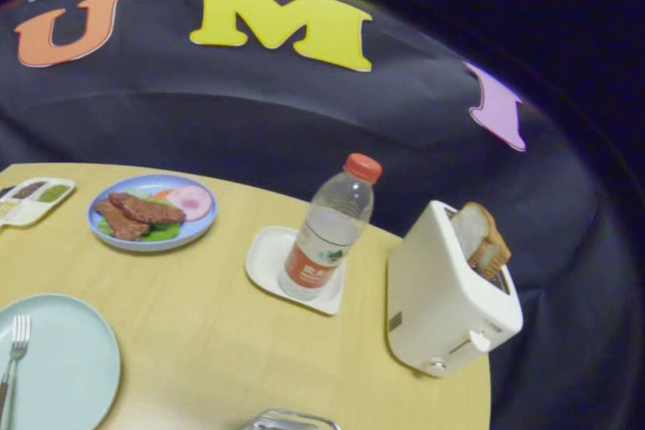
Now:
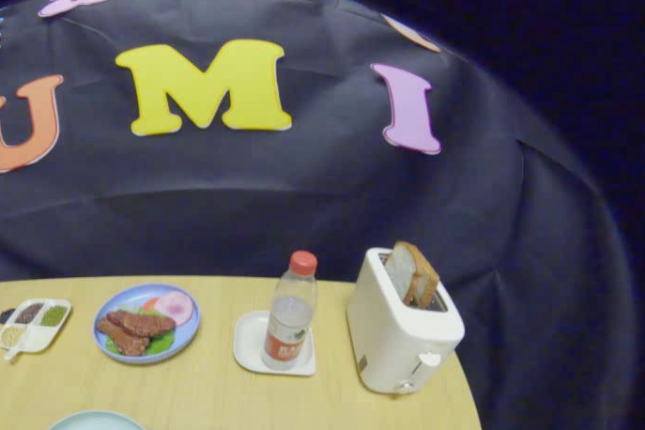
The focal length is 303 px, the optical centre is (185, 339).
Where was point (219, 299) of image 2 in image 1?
[243, 206]
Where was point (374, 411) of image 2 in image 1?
[390, 383]
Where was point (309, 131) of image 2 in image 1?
[389, 81]
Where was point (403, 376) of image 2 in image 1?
[438, 352]
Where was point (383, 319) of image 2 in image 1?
[436, 277]
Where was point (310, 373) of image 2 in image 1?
[331, 312]
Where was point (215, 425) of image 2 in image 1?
[197, 342]
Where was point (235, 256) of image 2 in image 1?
[276, 173]
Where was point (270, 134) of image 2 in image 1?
[345, 71]
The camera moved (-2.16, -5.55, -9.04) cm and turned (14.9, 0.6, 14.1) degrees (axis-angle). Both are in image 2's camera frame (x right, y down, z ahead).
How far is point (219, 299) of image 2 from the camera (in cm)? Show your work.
Same point in image 1: (243, 206)
Lens distortion: too large to triangulate
Depth by eye ≈ 61.3 cm
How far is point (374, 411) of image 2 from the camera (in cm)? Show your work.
Same point in image 1: (390, 383)
Lens distortion: too large to triangulate
Depth by eye ≈ 38.8 cm
